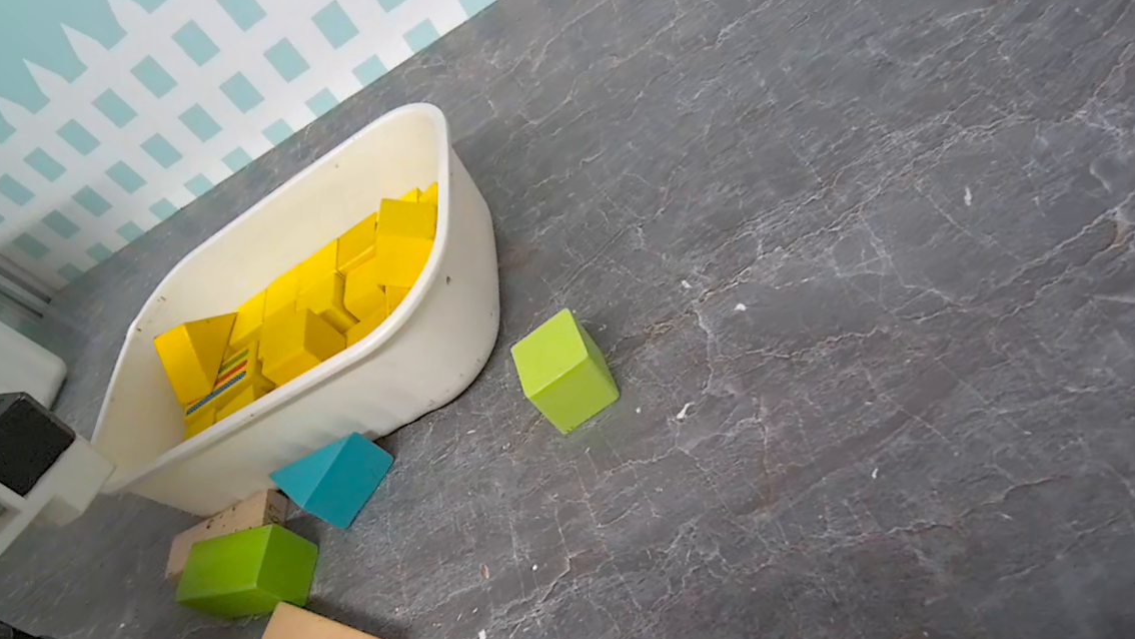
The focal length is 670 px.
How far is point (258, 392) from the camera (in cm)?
38.7
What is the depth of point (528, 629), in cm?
25.5
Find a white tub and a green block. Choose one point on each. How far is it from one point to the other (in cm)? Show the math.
White tub: pixel (422, 355), depth: about 29.8 cm
Green block: pixel (555, 355), depth: about 27.2 cm
Gap across the image: about 5.9 cm
Depth gap = 29.8 - 27.2 = 2.6 cm
Straight-line distance = sqrt(gap across the image^2 + depth gap^2) = sqrt(5.9^2 + 2.6^2) = 6.4 cm
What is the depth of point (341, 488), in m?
0.32
